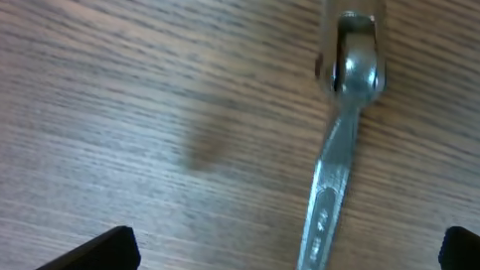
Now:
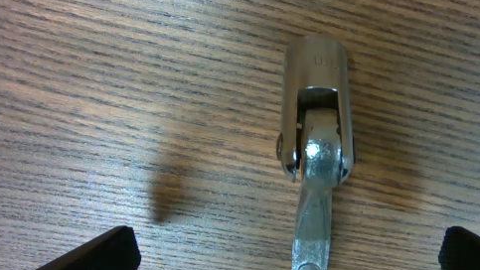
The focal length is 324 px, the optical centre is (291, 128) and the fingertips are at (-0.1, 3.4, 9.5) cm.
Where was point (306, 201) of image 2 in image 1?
[336, 122]
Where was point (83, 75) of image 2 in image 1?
out of view
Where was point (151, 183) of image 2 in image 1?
[185, 110]
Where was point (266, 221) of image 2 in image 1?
[287, 156]
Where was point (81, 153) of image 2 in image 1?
[122, 74]
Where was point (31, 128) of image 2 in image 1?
[77, 46]
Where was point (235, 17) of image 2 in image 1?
out of view
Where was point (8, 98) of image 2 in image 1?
[60, 15]
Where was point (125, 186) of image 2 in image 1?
[160, 111]
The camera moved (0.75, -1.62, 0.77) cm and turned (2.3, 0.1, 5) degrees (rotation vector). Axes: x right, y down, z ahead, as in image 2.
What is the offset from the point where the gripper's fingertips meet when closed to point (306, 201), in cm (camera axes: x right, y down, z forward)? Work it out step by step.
Match in image 1: (336, 122)
Lens distortion: small
With the camera's turn undone = (336, 122) rotated by (-2.3, -0.1, -5) degrees = (335, 131)
Shift in y = 131 - 201 = -70 px
Pixels from centre = 131 - 128 = 3 px
Depth = (focal length × move down - pixels from centre × move ahead) / shift = (324 × (-1.62) - 3 × 0.77) / (-70) = (-524.88 - 2.31) / (-70) = -527.19 / (-70) = 7.5 cm
Right of the camera = (x - centre x) × depth / focal length = (306 - 291) × 7.5 / 324 = 0.3 cm
Down from the camera = (y - centre y) × depth / focal length = (201 - 128) × 7.5 / 324 = 1.7 cm
Offset = (right, down, depth) - fingertips = (0.3, 1.7, 7.5) - (-0.1, 3.4, 9.5) = (0.4, -1.7, -2.0) cm
Between the fingers? no
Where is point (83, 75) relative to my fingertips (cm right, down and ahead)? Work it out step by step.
Match in image 1: out of view, so can't triangulate
Depth ≈ 9.1 cm
Right of the camera = (x - centre x) × depth / focal length = (83 - 291) × 9.1 / 324 = -5.8 cm
Down from the camera = (y - centre y) × depth / focal length = (75 - 128) × 9.1 / 324 = -1.5 cm
Offset = (right, down, depth) - fingertips = (-5.8, -1.5, 9.1) - (-0.1, 3.4, 9.5) = (-5.7, -4.9, -0.4) cm
Between the fingers? no
